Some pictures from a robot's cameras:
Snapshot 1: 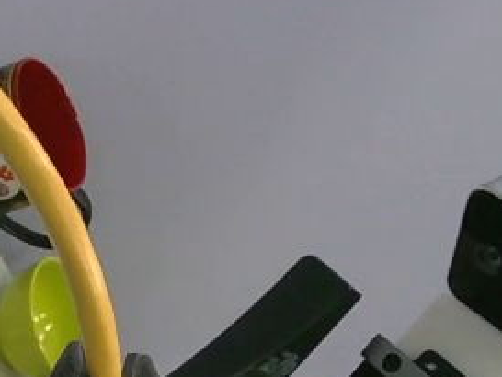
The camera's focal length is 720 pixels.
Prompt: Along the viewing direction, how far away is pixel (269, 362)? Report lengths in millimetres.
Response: ~207mm.

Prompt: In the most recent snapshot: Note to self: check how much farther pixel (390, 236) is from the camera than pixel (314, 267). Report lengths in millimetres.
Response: ~406mm.

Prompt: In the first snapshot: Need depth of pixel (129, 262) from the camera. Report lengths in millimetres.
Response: ~655mm.

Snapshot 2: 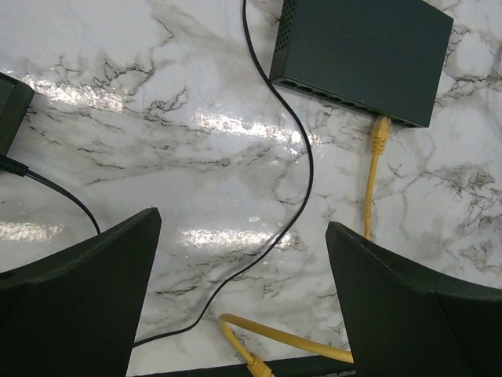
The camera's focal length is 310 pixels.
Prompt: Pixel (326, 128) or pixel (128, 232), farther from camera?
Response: Pixel (326, 128).

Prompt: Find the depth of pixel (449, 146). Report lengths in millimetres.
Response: ~334mm.

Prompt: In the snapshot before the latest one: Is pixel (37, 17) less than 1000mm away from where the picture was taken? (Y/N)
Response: Y.

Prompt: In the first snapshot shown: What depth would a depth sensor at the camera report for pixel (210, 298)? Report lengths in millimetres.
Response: ~656mm.

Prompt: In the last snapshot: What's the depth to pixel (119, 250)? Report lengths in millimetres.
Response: ~110mm.

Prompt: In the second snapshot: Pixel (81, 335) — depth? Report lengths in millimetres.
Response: ~86mm.

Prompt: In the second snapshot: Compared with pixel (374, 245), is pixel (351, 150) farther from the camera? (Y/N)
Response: Y.

